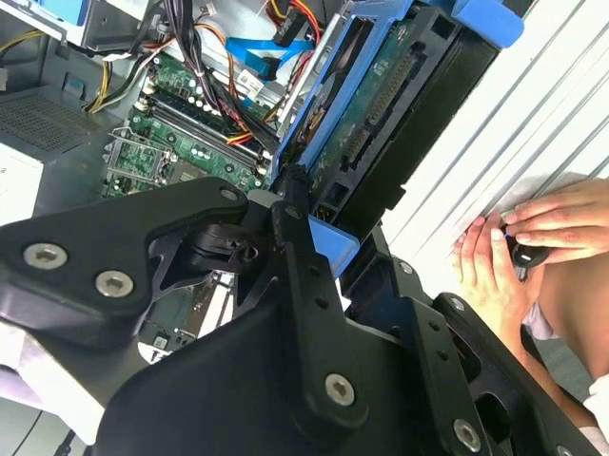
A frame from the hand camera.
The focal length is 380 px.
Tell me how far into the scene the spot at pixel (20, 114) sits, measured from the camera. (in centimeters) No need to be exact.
Approximately 35 cm.
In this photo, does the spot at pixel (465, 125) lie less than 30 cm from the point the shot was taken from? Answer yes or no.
No.
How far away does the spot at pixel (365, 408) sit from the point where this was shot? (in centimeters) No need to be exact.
Approximately 6 cm.
